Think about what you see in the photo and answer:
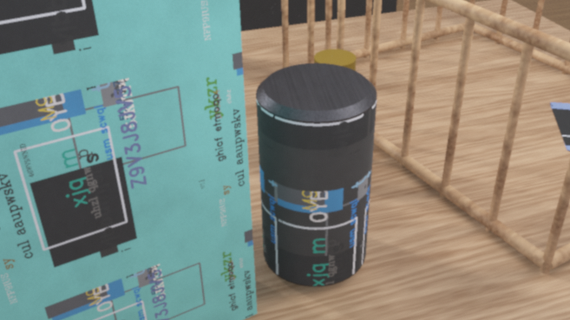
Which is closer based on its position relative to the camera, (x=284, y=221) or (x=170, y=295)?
(x=170, y=295)

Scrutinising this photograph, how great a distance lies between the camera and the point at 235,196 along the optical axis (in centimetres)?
30.9

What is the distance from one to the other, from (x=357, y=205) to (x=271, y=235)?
2.19 inches

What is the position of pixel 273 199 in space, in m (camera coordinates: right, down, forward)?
(-0.006, 0.023, 0.351)

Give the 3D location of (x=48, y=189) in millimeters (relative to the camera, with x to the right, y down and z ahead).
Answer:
(-96, 12, 256)

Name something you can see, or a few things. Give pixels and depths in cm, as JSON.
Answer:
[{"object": "can", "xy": [315, 171], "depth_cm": 32.7}]

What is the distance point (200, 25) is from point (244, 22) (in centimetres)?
84.8

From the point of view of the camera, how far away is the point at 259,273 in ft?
1.28

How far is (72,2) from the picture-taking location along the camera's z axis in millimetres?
225

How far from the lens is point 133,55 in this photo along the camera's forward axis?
24.7 centimetres

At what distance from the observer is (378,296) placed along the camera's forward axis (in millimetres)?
371

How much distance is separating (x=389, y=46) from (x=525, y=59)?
0.33 m

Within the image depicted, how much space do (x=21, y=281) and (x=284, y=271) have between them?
0.505 feet

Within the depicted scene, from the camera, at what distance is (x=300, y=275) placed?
0.37 metres

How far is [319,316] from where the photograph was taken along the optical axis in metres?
0.36

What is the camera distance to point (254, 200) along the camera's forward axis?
1.484ft
